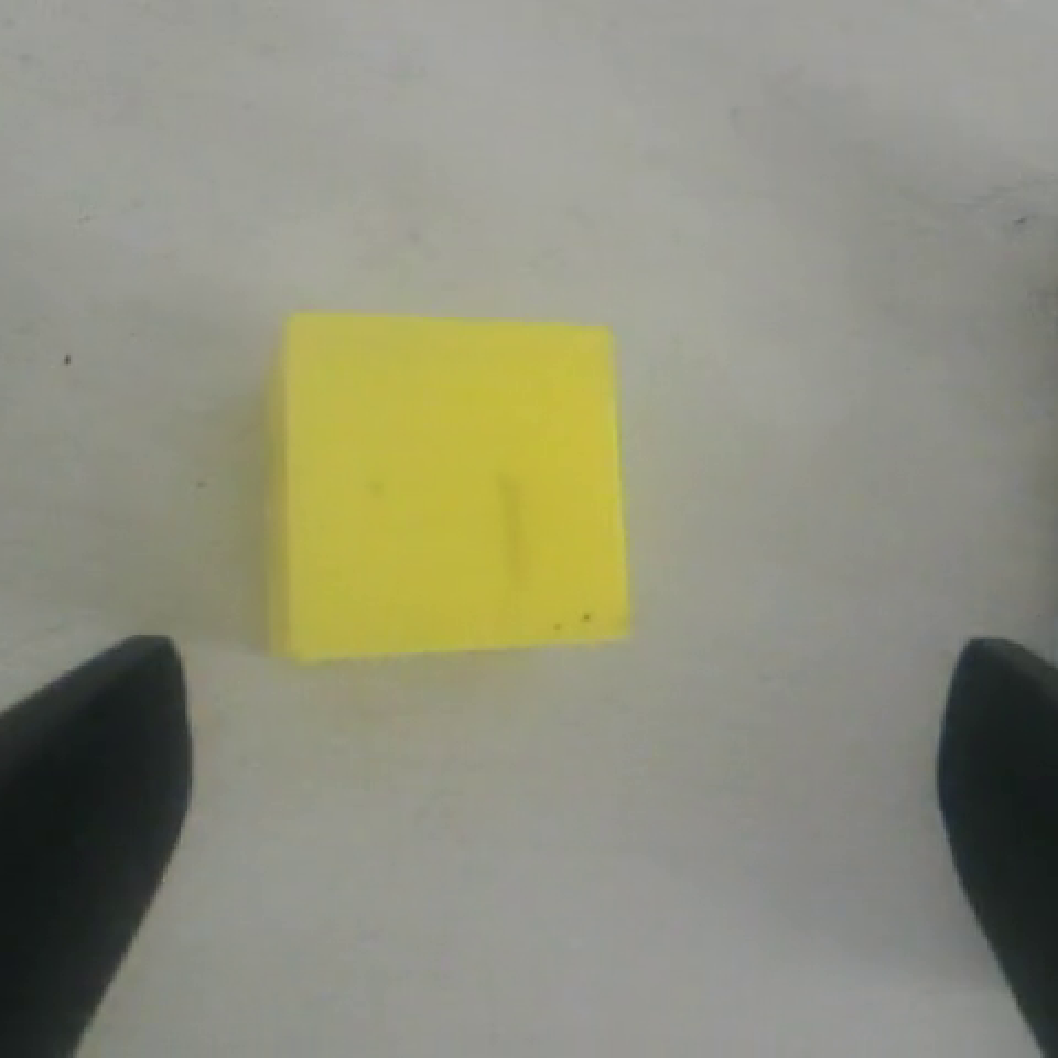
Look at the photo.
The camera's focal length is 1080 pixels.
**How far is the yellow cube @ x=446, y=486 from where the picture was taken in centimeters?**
approx. 18.6 cm

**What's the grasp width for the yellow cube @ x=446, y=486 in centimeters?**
approx. 6.0 cm

